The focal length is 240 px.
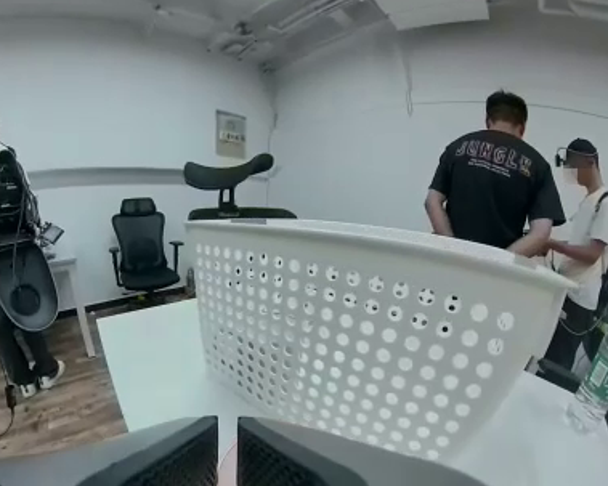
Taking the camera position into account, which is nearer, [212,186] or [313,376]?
[313,376]

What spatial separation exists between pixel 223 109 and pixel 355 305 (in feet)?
10.730

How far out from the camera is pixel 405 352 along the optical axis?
0.153 meters

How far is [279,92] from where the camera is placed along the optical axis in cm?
329.2

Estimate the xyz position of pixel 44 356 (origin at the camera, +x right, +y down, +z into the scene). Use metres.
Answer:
(-1.504, 0.613, 0.789)

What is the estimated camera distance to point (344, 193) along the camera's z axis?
9.500ft

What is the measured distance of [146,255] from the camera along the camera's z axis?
6.701 feet

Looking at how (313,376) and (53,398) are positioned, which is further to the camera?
(53,398)

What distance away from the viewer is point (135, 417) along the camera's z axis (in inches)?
7.81

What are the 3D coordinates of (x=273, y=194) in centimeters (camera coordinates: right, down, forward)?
(-40.9, -68.5, 349.4)

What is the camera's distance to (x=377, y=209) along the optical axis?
8.822ft

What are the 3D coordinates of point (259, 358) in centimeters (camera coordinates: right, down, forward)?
(-4.3, 12.0, 23.3)

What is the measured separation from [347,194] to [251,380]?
2778 millimetres

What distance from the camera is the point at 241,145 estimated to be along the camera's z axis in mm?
3058

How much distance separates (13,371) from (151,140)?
7.849 ft

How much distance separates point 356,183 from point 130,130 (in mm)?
2405

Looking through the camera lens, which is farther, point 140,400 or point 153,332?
point 153,332

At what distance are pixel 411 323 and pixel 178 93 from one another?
310.2cm

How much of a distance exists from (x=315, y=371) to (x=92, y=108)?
9.197 ft

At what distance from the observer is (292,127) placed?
3239 mm

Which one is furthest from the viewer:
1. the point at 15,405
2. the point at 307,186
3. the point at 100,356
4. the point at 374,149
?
the point at 307,186

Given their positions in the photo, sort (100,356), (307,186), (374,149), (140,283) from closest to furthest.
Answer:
(100,356) < (140,283) < (374,149) < (307,186)

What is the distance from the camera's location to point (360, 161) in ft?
9.078
